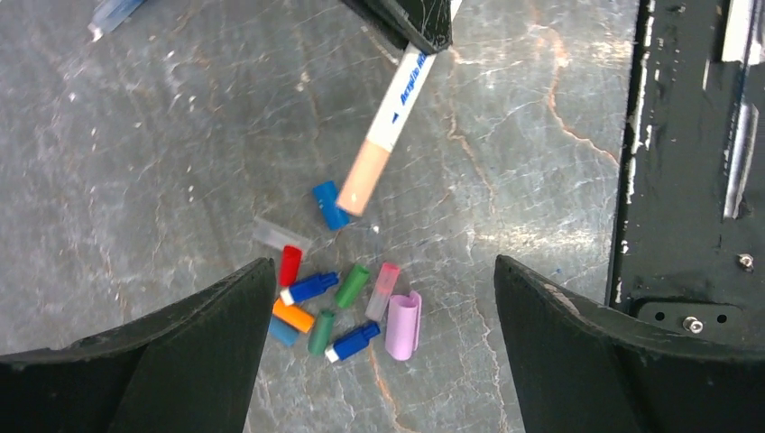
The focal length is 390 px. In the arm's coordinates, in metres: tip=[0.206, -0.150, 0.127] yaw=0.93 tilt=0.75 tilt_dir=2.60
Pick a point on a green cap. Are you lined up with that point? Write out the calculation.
Green cap: pixel (354, 283)
Going straight down, the gripper lands at: (401, 220)
Error right in the picture: about -0.031 m
Error up in the picture: about -0.043 m
Picture right, in the arm's axes = (cos(yaw), sin(yaw)) = (cos(0.93), sin(0.93)) = (0.598, 0.802)
Picture up, in the arm's axes = (-sin(yaw), cos(yaw)) = (-0.802, 0.598)
Move = error right * picture right + error up * picture up = -0.031 * (0.598, 0.802) + (-0.043) * (-0.802, 0.598) = (0.016, -0.051) m
Goal = tip + move = (0.206, -0.150) + (0.016, -0.051) = (0.222, -0.201) m
Length of the move = sqrt(0.016^2 + (-0.051)^2) = 0.053 m
Lined up (within 0.02 m)? 0.053 >= 0.02, so no
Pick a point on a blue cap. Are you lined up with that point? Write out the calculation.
Blue cap: pixel (325, 191)
Going straight down, the gripper lands at: (401, 220)
Error right in the picture: about -0.049 m
Error up in the picture: about 0.020 m
Picture right, in the arm's axes = (cos(yaw), sin(yaw)) = (cos(0.93), sin(0.93)) = (0.598, 0.802)
Picture up, in the arm's axes = (-sin(yaw), cos(yaw)) = (-0.802, 0.598)
Move = error right * picture right + error up * picture up = -0.049 * (0.598, 0.802) + 0.020 * (-0.802, 0.598) = (-0.045, -0.027) m
Goal = tip + move = (0.206, -0.150) + (-0.045, -0.027) = (0.161, -0.177) m
Length of the move = sqrt((-0.045)^2 + (-0.027)^2) = 0.052 m
Lined up (within 0.02 m)? 0.052 >= 0.02, so no
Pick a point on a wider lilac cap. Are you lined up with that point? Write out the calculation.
Wider lilac cap: pixel (402, 337)
Going straight down, the gripper lands at: (401, 220)
Error right in the picture: about 0.002 m
Error up in the picture: about -0.076 m
Picture right, in the arm's axes = (cos(yaw), sin(yaw)) = (cos(0.93), sin(0.93)) = (0.598, 0.802)
Picture up, in the arm's axes = (-sin(yaw), cos(yaw)) = (-0.802, 0.598)
Move = error right * picture right + error up * picture up = 0.002 * (0.598, 0.802) + (-0.076) * (-0.802, 0.598) = (0.062, -0.044) m
Goal = tip + move = (0.206, -0.150) + (0.062, -0.044) = (0.268, -0.194) m
Length of the move = sqrt(0.062^2 + (-0.044)^2) = 0.076 m
Lined up (within 0.02 m)? 0.076 >= 0.02, so no
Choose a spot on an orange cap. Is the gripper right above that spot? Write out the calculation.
Orange cap: pixel (293, 315)
Going straight down, the gripper lands at: (401, 220)
Error right in the picture: about -0.075 m
Error up in the picture: about -0.066 m
Picture right, in the arm's axes = (cos(yaw), sin(yaw)) = (cos(0.93), sin(0.93)) = (0.598, 0.802)
Picture up, in the arm's axes = (-sin(yaw), cos(yaw)) = (-0.802, 0.598)
Move = error right * picture right + error up * picture up = -0.075 * (0.598, 0.802) + (-0.066) * (-0.802, 0.598) = (0.008, -0.100) m
Goal = tip + move = (0.206, -0.150) + (0.008, -0.100) = (0.214, -0.250) m
Length of the move = sqrt(0.008^2 + (-0.100)^2) = 0.100 m
Lined up (within 0.02 m)? 0.100 >= 0.02, so no
